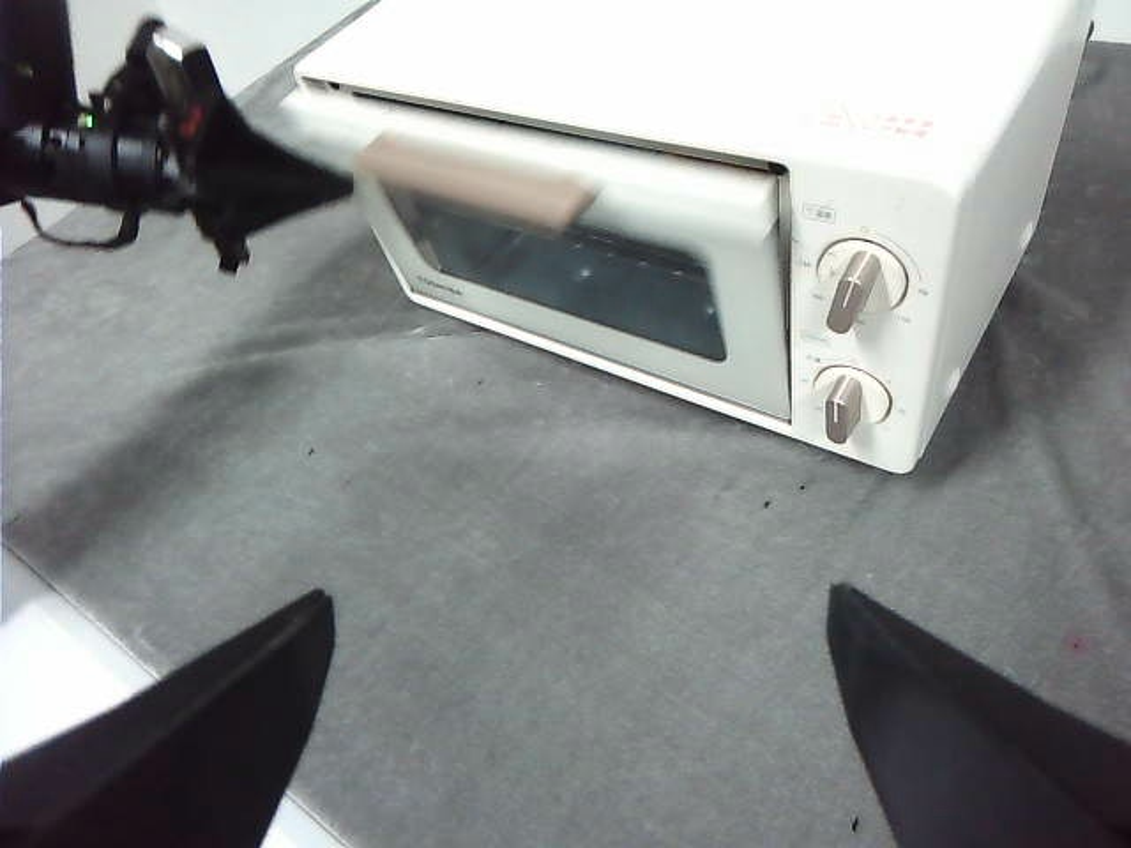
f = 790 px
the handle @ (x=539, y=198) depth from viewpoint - 36.7 cm
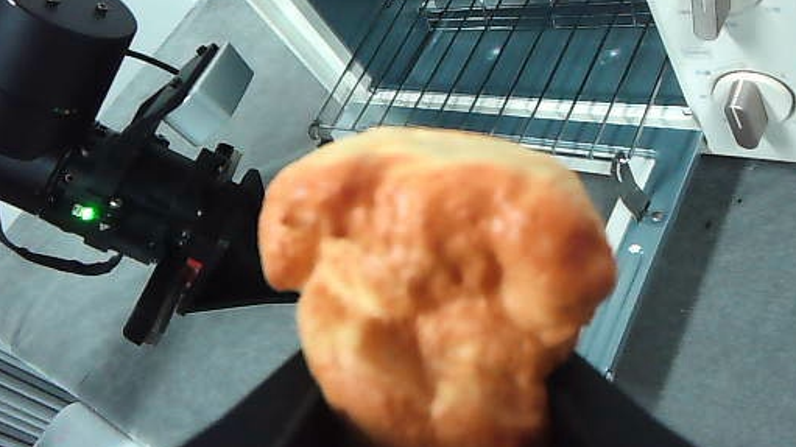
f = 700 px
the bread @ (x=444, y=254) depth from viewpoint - 8.4 cm
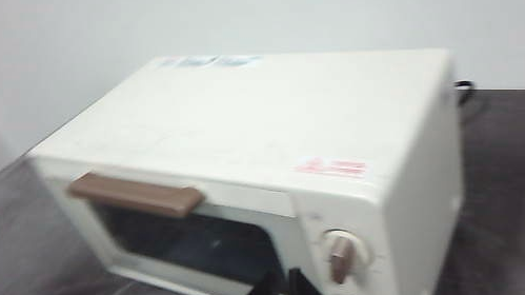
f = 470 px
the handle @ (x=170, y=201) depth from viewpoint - 36.5 cm
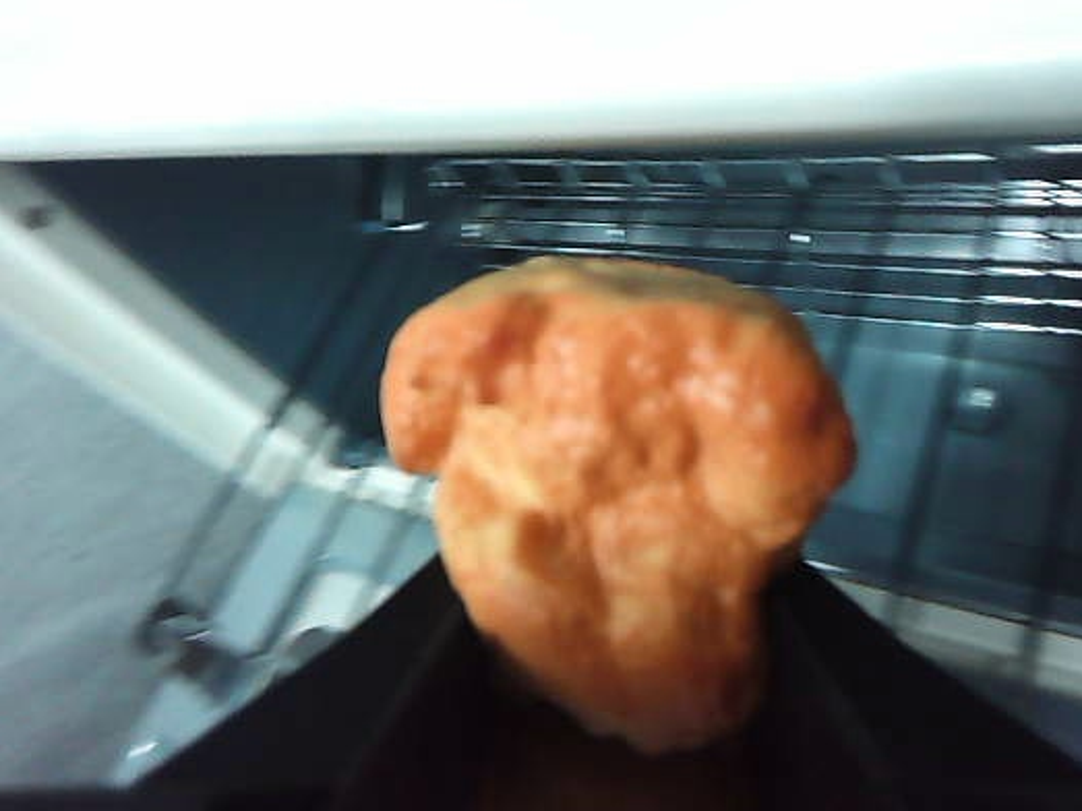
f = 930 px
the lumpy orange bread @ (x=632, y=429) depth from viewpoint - 8.5 cm
